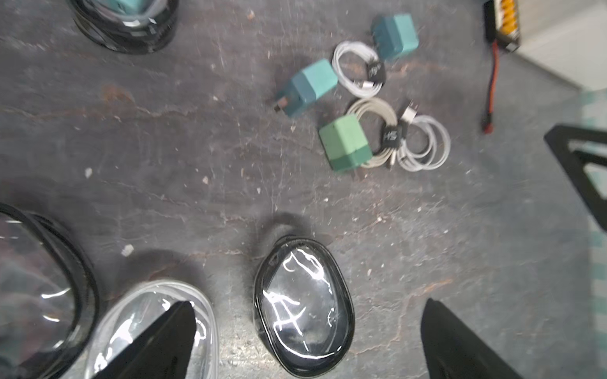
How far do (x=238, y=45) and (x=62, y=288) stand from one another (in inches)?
8.56

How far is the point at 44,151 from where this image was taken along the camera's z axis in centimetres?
17.9

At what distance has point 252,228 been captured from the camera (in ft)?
0.782

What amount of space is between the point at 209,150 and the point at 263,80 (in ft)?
0.274

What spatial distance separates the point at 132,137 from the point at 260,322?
0.175 metres

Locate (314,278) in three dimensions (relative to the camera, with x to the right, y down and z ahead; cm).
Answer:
(1.0, 8.0, 26.2)

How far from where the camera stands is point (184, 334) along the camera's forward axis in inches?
3.73

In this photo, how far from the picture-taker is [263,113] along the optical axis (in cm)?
24.8

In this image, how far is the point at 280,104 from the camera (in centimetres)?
22.5

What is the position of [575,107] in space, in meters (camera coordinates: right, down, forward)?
(0.580, -0.165, 0.545)

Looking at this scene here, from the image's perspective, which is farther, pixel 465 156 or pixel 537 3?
pixel 537 3

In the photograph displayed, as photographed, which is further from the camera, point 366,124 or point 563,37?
point 563,37

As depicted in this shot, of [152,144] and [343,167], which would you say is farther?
[343,167]

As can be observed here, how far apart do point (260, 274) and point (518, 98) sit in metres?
0.520

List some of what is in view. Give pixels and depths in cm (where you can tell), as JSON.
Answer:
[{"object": "black-rimmed oval pouch", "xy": [303, 305], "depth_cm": 25.5}, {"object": "clear pouch", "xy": [129, 314]}]

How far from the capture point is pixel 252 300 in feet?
0.771

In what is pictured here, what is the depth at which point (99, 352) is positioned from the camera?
168 millimetres

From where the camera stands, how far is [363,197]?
0.960 feet
